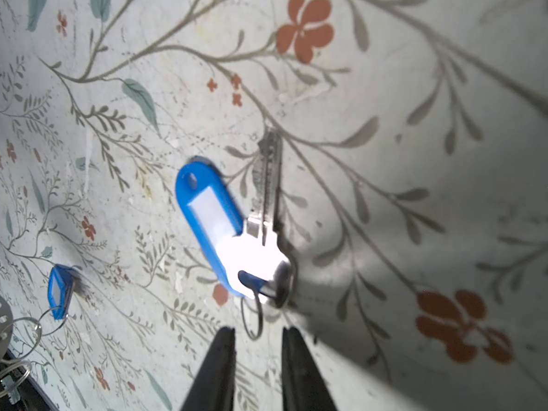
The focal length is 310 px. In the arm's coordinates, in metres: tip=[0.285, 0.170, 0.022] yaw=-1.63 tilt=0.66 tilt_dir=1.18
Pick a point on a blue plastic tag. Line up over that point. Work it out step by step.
Blue plastic tag: at (209, 216)
Where the gripper would land: (279, 315)
Offset right in the picture ≈ -0.028 m
Offset up in the picture ≈ 0.027 m
Picture right, in the arm's axes = (cos(yaw), sin(yaw)) = (cos(-1.63), sin(-1.63)) = (-0.059, -0.998)
Picture up, in the arm's axes = (-sin(yaw), cos(yaw)) = (0.998, -0.059)
Move = offset right · picture right + offset up · picture up = -0.028 · (-0.059, -0.998) + 0.027 · (0.998, -0.059) = (0.029, 0.026) m
Goal = tip + move = (0.285, 0.170) + (0.029, 0.026) = (0.314, 0.196) m
Distance to move = √(0.029² + 0.026²) = 0.039 m
Lined up before moving (within 0.02 m)? 0.039 ≥ 0.02, so no
